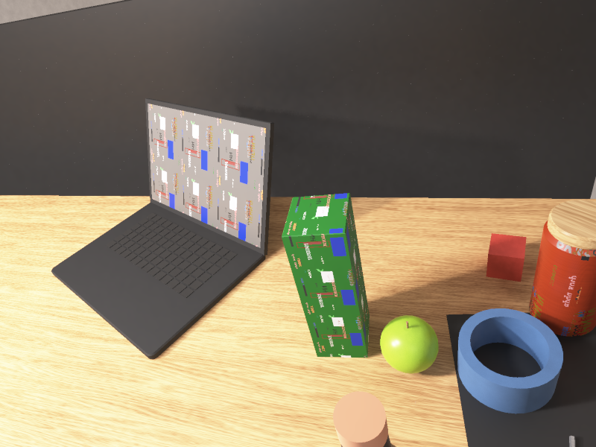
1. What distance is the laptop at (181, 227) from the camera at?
82.3 cm
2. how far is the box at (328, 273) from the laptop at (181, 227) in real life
45.1 cm
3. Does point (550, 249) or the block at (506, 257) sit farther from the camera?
the block at (506, 257)
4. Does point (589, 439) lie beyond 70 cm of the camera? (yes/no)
no
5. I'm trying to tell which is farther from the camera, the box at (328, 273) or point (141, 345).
point (141, 345)
